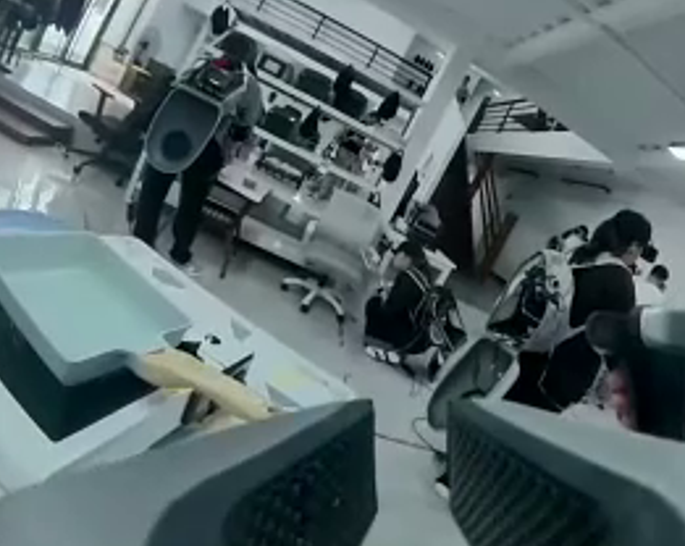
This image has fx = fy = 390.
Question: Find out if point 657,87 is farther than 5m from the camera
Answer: no

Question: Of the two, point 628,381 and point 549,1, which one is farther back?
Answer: Point 549,1, it's more distant.

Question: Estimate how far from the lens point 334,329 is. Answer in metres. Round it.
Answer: Point 334,329 sits about 2.9m away.

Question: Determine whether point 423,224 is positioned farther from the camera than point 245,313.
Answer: yes

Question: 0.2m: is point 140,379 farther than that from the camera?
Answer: yes

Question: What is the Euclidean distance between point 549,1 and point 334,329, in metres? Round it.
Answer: It's about 2.9m.

